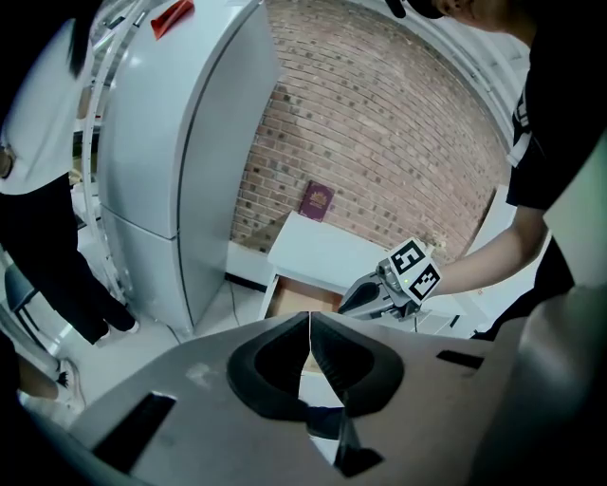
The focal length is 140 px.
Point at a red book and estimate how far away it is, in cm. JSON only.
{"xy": [317, 199], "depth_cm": 85.3}
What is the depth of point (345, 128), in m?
0.708
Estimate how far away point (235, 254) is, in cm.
102.7
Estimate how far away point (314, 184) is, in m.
0.815
